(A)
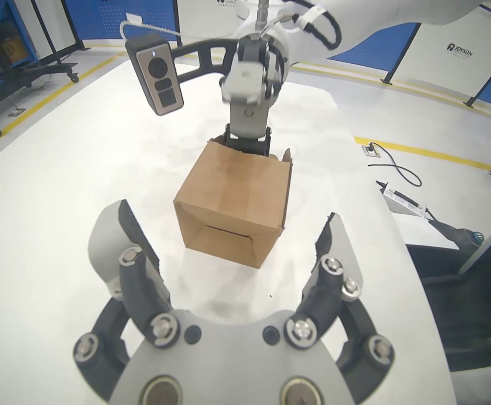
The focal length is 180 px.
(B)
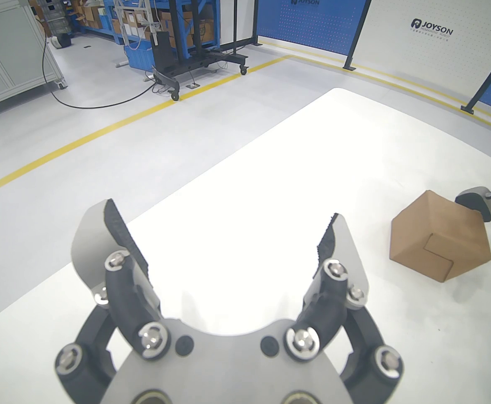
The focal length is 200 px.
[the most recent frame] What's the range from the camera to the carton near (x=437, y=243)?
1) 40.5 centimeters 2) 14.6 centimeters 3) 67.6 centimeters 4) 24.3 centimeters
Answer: 4)
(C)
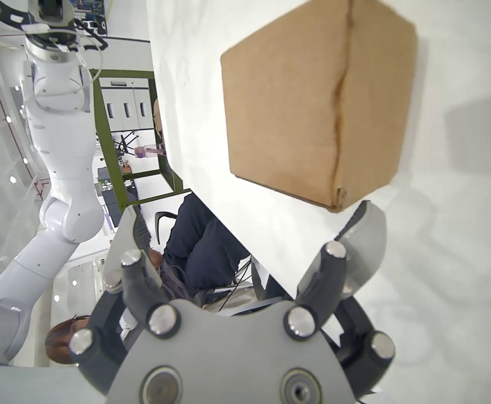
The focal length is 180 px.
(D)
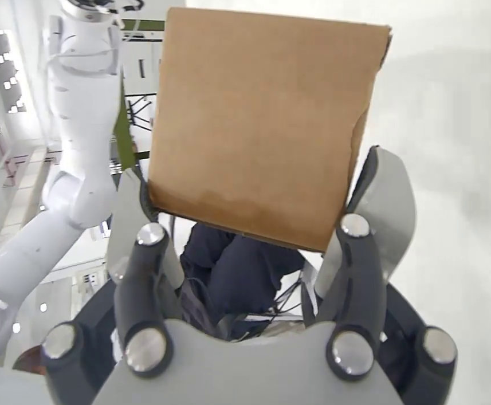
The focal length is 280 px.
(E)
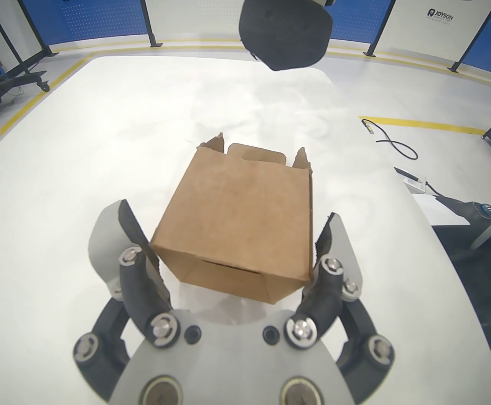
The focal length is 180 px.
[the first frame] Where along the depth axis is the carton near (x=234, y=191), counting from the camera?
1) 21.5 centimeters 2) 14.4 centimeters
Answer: 2)
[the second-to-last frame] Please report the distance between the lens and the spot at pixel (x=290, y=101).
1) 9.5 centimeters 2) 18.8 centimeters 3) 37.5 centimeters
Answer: 1)
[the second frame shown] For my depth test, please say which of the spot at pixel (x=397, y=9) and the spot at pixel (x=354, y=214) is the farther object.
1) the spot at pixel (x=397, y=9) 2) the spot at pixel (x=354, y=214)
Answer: 1)
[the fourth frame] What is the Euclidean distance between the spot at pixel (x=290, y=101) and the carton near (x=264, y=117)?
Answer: 1.1 centimeters
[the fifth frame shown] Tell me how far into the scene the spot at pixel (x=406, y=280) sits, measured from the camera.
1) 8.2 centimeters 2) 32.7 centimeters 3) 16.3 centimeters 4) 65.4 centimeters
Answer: 3)
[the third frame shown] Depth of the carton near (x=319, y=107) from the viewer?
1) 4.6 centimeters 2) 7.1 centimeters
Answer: 2)
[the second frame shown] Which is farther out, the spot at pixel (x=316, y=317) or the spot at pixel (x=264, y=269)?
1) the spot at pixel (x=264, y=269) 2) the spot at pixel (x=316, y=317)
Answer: 1)
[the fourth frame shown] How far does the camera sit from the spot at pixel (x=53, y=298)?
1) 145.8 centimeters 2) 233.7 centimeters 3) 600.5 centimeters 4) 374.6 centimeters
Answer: 3)
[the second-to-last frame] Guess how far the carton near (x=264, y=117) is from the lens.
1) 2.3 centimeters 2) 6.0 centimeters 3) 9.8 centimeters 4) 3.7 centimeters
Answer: 3)
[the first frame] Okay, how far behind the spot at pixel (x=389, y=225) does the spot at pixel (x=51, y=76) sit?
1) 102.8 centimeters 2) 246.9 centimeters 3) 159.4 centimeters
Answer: 3)
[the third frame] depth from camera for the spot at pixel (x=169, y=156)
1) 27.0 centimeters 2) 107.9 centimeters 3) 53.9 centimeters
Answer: 3)
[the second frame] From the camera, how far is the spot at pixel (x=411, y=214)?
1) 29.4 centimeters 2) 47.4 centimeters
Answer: 1)
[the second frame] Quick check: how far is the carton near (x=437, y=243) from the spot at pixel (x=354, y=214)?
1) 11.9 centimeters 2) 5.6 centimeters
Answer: 1)
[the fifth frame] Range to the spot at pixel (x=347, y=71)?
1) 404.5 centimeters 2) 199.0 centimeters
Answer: 2)
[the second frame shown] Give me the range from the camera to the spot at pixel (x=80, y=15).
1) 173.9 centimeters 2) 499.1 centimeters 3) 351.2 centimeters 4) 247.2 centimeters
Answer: 3)
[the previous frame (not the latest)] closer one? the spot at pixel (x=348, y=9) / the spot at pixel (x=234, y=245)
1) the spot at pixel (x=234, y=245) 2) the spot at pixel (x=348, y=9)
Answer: 2)
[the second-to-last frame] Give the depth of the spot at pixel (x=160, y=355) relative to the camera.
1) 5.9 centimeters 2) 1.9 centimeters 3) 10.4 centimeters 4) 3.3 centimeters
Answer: 1)
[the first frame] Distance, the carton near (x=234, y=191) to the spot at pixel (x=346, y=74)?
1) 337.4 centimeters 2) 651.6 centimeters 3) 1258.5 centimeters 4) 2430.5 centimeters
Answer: 1)
